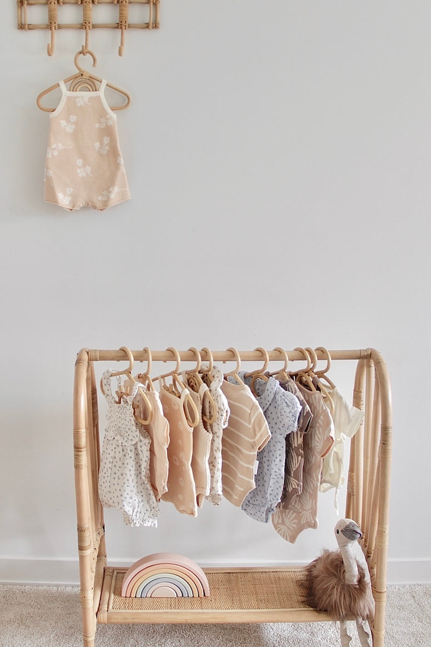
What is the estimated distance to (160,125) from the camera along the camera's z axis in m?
1.81

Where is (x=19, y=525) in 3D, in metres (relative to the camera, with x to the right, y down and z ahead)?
(-0.69, 0.71, 2.03)

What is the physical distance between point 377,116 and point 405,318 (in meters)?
0.66

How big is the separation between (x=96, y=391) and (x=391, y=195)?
3.67 ft

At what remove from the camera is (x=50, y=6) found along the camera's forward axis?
1.72m

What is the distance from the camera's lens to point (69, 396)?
1.94 m

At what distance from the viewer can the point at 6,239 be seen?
1857mm

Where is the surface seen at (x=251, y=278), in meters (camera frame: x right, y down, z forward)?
(0.12, -0.15, 1.91)

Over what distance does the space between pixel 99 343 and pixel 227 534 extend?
31.6 inches

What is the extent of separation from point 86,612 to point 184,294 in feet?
3.16

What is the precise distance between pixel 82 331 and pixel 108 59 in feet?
2.82

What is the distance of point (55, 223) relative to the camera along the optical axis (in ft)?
6.07

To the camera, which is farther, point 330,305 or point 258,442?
point 330,305

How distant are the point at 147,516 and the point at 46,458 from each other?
0.59 metres

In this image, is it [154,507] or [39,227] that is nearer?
[154,507]

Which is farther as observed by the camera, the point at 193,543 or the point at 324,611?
the point at 193,543

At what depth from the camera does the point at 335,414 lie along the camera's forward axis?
158 centimetres

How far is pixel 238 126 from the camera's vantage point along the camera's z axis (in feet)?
5.99

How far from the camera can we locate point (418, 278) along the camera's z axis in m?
1.94

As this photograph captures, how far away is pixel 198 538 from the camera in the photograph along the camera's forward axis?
2.05 m

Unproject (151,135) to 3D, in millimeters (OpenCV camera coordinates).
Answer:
(-200, -590, 1811)
